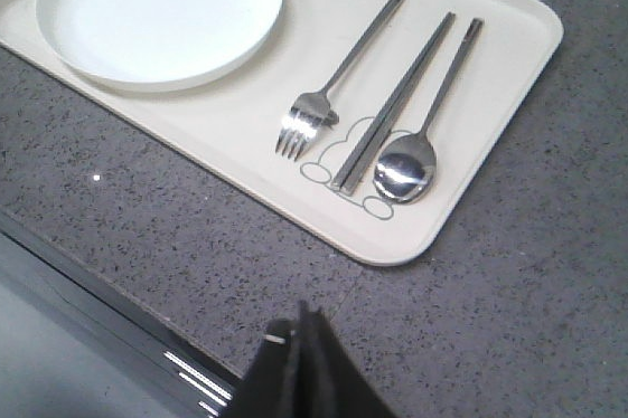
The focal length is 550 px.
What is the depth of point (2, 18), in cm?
42.6
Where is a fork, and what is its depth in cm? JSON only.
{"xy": [310, 113], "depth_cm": 36.8}
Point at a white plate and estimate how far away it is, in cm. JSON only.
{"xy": [141, 21], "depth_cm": 42.5}
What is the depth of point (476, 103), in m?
0.389
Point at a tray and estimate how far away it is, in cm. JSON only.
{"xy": [223, 122], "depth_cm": 37.9}
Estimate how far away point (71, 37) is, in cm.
41.4
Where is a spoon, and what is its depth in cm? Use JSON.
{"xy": [404, 169], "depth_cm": 35.0}
